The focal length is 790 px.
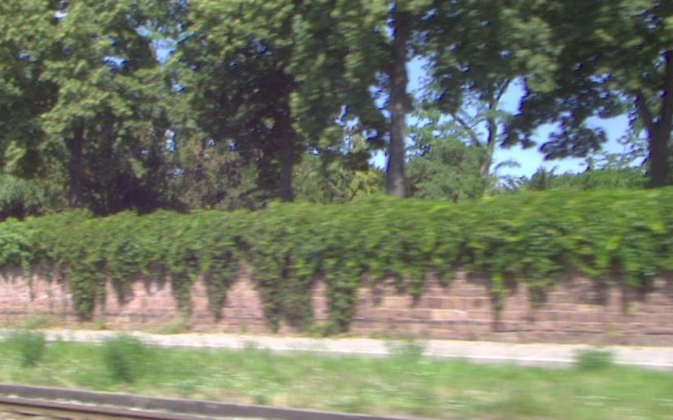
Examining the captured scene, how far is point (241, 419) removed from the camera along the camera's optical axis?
28.0 feet

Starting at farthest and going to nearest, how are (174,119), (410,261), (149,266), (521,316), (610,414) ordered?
1. (174,119)
2. (149,266)
3. (410,261)
4. (521,316)
5. (610,414)

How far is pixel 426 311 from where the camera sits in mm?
16267

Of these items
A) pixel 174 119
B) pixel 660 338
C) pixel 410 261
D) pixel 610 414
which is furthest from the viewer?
pixel 174 119

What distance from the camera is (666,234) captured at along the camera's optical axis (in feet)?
46.7

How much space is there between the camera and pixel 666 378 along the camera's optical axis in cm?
971

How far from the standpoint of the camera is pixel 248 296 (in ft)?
59.4

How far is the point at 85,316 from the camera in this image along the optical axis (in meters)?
20.2

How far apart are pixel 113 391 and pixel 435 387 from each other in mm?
3999

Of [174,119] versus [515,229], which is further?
[174,119]

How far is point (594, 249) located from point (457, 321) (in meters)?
2.87

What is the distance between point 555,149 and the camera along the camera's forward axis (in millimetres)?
26697

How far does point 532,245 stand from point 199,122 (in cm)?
1499

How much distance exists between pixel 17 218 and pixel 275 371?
1741cm

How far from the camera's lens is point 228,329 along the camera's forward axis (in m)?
18.2

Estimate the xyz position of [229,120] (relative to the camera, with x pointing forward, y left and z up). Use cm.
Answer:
(2936, 402, 315)

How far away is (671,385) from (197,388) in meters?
5.32

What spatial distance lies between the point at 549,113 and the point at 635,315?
43.4ft

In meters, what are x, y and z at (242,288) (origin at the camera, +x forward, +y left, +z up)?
(18.16, 2.19, -1.74)

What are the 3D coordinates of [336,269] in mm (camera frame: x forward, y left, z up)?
(17032, 39, -1234)

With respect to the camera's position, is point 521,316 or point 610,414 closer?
point 610,414

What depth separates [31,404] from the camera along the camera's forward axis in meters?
9.08

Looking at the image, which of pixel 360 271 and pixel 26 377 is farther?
pixel 360 271
